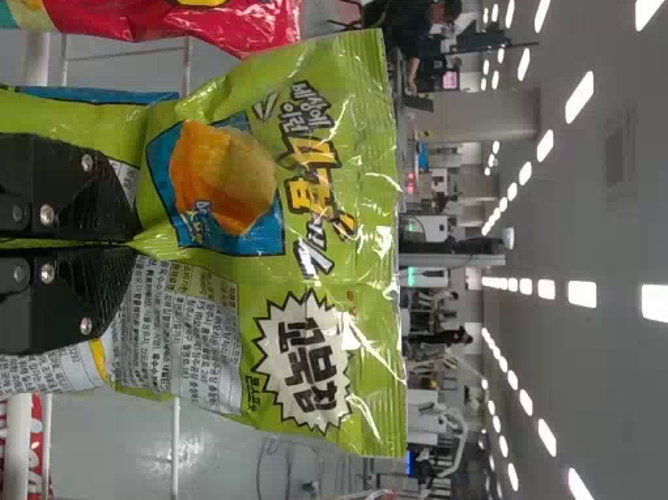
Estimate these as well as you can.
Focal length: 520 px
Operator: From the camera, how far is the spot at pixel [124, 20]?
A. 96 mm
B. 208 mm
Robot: B.
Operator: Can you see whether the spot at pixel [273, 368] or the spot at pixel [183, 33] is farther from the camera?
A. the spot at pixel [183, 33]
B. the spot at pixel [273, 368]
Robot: A.
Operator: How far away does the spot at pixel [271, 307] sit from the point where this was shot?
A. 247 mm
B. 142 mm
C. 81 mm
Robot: B.
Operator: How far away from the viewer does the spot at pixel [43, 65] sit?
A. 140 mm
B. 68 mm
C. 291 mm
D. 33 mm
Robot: C.
